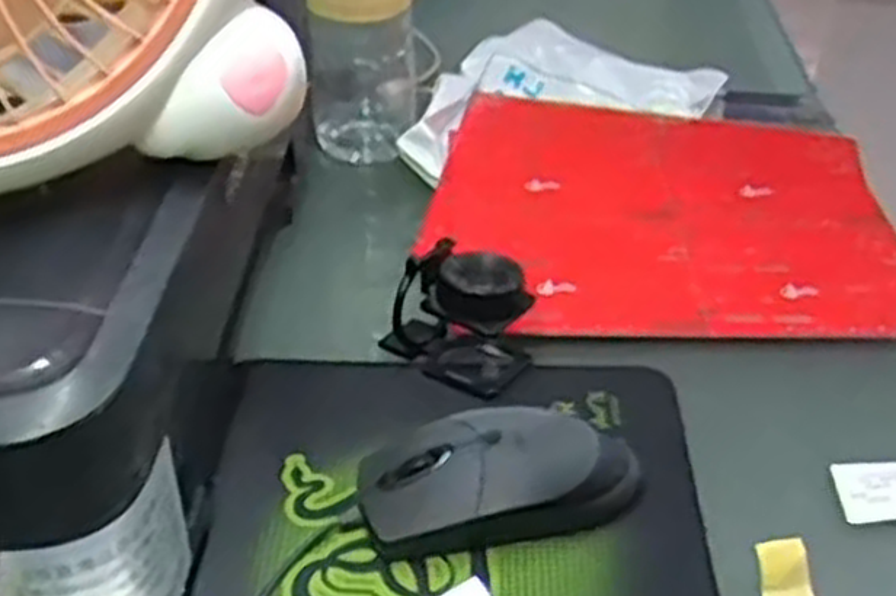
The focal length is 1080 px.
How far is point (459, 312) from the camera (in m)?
0.483
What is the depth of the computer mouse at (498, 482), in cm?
42.8
